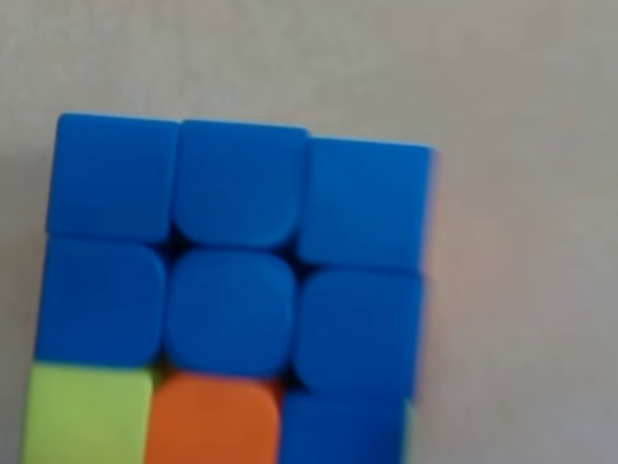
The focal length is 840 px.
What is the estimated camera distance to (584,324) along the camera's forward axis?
163 millimetres

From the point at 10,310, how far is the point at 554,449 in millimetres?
108

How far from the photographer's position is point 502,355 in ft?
0.536

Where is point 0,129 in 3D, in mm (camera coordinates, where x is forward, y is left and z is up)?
(170, 63, 21)

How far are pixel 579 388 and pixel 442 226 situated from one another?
3.9 cm

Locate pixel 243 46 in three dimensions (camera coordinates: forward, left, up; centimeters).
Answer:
(16.9, 1.3, 3.7)

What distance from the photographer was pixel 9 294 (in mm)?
169

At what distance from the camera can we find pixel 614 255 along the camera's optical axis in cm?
16.3

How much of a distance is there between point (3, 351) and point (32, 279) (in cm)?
1.5

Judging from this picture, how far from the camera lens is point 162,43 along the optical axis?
0.169m

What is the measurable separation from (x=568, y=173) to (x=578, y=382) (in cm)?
4.0

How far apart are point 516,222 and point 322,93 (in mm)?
45

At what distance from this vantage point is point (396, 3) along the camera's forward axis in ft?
0.549

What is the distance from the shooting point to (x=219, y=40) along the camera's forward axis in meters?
0.169

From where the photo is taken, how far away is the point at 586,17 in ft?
0.541

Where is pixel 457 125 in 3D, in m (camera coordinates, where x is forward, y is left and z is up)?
(0.165, -0.029, 0.021)

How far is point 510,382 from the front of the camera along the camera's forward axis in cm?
16.3
